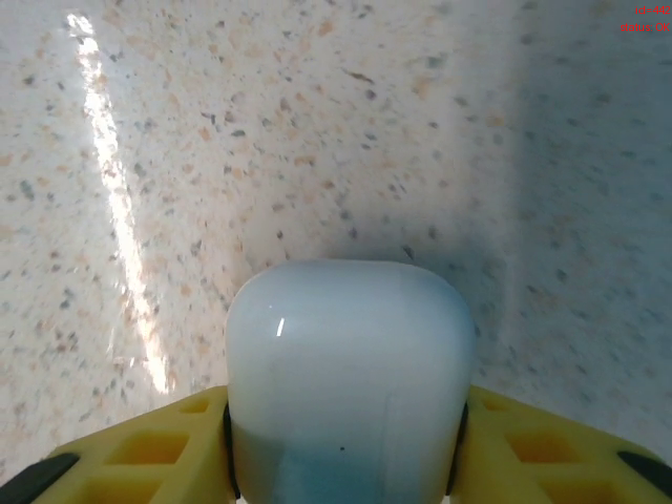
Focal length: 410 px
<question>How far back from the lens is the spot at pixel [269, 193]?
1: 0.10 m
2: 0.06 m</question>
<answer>1</answer>
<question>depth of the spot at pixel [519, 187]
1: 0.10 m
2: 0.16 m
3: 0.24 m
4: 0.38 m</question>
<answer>1</answer>
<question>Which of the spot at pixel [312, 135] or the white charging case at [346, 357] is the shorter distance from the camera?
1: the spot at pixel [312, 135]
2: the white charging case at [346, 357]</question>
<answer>2</answer>
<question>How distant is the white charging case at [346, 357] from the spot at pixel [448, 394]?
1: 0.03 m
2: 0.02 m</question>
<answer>2</answer>
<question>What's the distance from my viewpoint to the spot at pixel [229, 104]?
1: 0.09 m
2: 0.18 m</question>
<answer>1</answer>
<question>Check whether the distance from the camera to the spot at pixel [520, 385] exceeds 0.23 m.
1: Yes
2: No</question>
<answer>2</answer>
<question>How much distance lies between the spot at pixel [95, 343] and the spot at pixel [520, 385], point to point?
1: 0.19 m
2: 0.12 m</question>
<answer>2</answer>
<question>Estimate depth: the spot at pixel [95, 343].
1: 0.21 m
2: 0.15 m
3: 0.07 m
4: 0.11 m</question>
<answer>4</answer>
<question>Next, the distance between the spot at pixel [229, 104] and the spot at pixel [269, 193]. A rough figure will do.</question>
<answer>0.02 m</answer>
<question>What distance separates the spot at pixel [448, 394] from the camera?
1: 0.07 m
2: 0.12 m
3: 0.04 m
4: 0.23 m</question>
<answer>1</answer>
